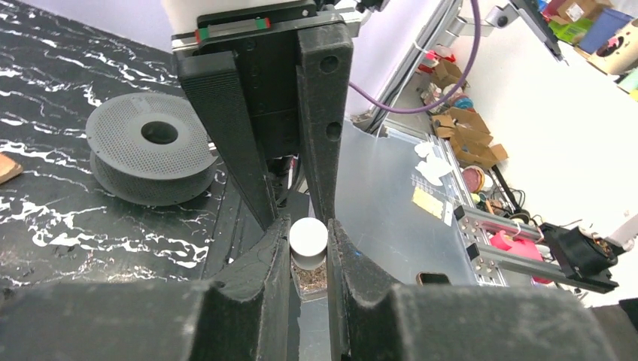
[request] Which is closer to where the photo was taken from, the spot at (312, 189) or the spot at (168, 212)?
[reply] The spot at (312, 189).
[request] If you stretched a string from the spot at (165, 122) straight to the spot at (189, 247), how long would it be?
[reply] 21.2 cm.
[request] What's the camera-distance offset of the spot at (437, 227) beyond the spot at (189, 247)?
[reply] 25.3 cm.
[request] distance from camera to the spot at (165, 122)?
[reply] 53.7 cm.
[request] State how much farther from the camera the spot at (573, 147) is than the spot at (25, 20).
[reply] 149.6 cm.
